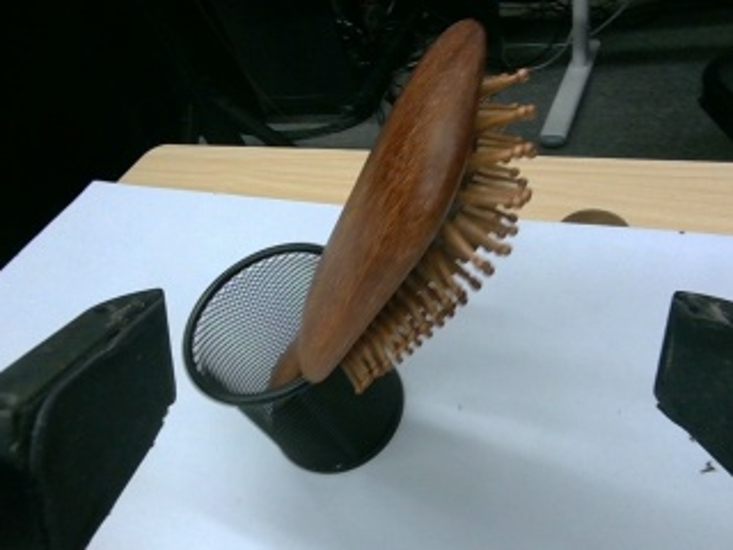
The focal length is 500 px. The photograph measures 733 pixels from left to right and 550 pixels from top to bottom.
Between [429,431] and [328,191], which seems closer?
[429,431]

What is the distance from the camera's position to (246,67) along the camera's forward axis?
158.8 cm

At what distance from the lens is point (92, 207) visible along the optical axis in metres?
0.551

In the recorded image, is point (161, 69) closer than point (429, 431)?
No

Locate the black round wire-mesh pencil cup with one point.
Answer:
[262, 333]

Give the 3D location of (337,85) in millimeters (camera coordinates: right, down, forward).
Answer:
(-95, -628, 1652)

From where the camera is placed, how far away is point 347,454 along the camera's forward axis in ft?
0.870

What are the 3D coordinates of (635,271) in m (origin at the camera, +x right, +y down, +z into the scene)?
(0.163, -0.002, 0.300)

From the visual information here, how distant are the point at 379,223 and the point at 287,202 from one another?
1.062 ft

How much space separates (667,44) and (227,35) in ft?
4.351

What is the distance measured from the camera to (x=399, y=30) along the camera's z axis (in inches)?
69.68

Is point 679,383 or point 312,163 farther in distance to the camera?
point 312,163

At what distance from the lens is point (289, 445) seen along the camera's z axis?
258 millimetres

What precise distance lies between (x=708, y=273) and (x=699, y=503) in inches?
5.19

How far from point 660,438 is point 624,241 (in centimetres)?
12.9

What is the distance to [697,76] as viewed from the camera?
134.6 cm

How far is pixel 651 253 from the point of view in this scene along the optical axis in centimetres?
30.4

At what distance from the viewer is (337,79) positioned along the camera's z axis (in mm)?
1635
